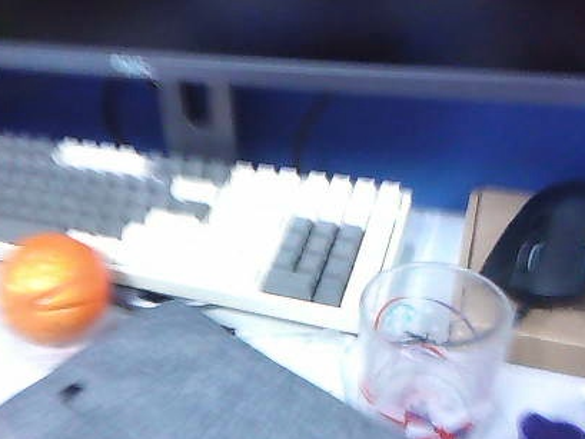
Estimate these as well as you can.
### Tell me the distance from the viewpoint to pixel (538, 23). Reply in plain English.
The distance from the camera to pixel (538, 23) is 35.6 cm.

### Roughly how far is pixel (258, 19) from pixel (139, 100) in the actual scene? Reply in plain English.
Pixel (139, 100) lies at a distance from pixel (258, 19) of about 25.0 cm.

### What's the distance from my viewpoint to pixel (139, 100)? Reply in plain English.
Pixel (139, 100) has a depth from the camera of 60.8 cm.

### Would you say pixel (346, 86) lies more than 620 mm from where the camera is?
no

